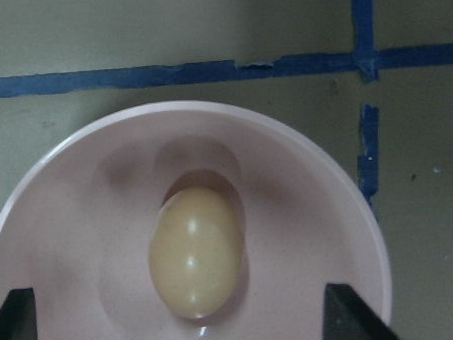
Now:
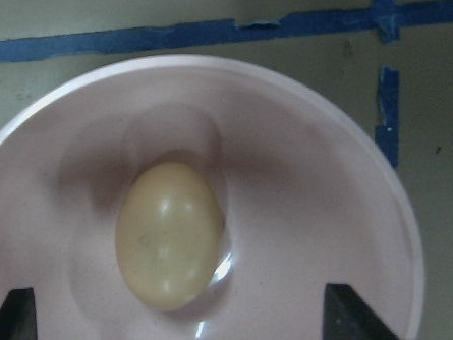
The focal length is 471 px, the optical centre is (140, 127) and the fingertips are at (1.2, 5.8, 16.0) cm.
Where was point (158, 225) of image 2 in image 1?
[186, 243]
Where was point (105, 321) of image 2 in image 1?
[132, 327]
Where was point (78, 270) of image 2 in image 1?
[110, 281]
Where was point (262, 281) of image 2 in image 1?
[272, 292]
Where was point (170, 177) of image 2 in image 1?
[196, 201]
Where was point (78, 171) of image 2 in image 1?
[108, 193]
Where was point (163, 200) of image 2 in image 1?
[190, 220]
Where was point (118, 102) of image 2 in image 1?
[138, 134]
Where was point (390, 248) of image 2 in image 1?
[365, 264]
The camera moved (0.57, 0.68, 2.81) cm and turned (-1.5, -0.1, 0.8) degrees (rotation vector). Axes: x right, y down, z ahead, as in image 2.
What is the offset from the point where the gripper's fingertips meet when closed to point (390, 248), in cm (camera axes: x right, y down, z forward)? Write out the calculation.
In image 1: (365, 264)
Lens distortion: small
Without the rotation = (365, 264) rotated by (1.5, 0.1, -0.8) degrees = (366, 248)
Parallax in x = 366 − 390 = -24 px
Pixels from centre = 366 − 140 = 226 px
Depth = (focal length × move right − pixels from centre × move ahead) / parallax = (471 × 0.57 − 226 × 2.81) / (-24) = (268.47 − 635.06) / (-24) = -366.59 / (-24) = 15.3 cm
Right of the camera = (x − centre x) × depth / focal length = (390 − 140) × 15.3 / 471 = 8.1 cm
Down from the camera = (y − centre y) × depth / focal length = (248 − 127) × 15.3 / 471 = 3.9 cm
From the fingertips = (right, down, depth) − fingertips = (8.1, 3.9, 15.3) − (1.2, 5.8, 16.0) = (6.9, -1.9, -0.7) cm
Between the fingers? no
